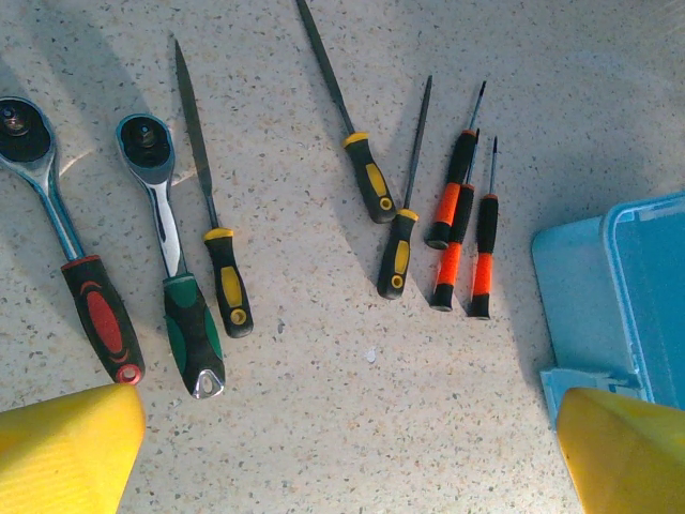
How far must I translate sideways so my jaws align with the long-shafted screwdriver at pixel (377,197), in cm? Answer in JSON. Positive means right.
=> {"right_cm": 1.8}
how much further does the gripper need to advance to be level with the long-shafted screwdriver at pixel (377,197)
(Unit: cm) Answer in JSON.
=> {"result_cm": 18.9}
